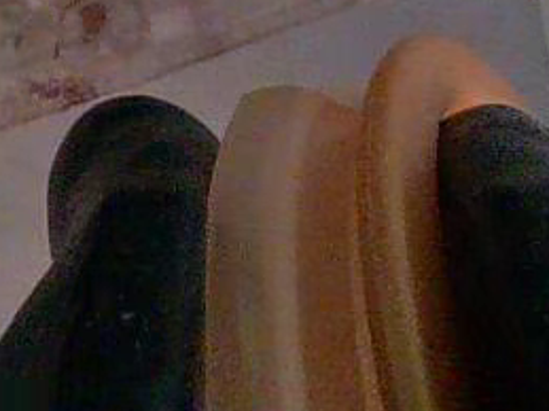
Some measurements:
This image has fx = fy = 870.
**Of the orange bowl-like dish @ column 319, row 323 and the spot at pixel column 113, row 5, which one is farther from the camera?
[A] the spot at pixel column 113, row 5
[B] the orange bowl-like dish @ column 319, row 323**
A

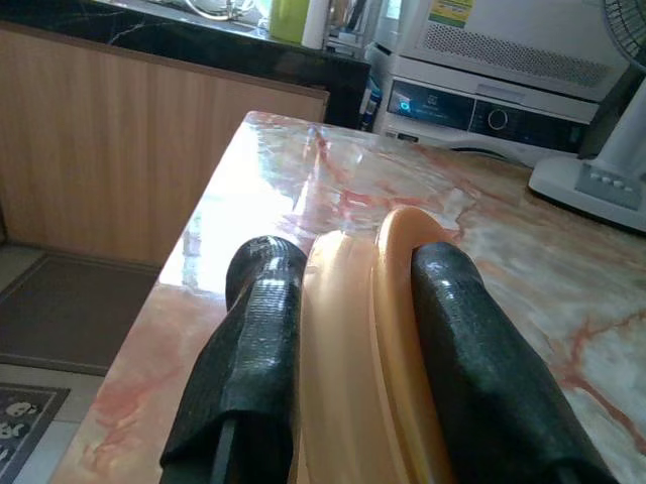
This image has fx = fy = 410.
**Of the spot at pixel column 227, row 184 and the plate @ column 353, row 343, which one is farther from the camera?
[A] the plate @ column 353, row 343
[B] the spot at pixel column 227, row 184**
B

